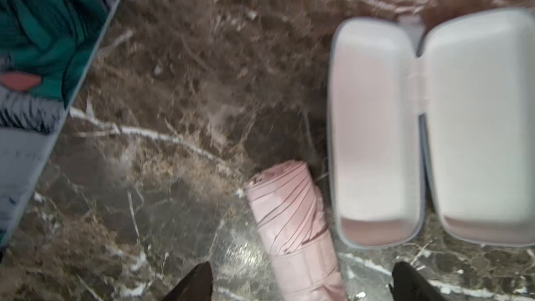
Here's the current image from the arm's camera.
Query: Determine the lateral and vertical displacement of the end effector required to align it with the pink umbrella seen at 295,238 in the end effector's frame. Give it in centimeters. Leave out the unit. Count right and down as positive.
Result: (-0.2, 4.5)
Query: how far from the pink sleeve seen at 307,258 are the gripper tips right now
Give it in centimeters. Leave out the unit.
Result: 7.6
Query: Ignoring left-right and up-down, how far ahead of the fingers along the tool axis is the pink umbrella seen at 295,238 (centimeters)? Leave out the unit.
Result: 5.7
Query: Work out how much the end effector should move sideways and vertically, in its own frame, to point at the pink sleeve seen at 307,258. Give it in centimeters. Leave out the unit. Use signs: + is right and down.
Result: (0.7, 5.6)
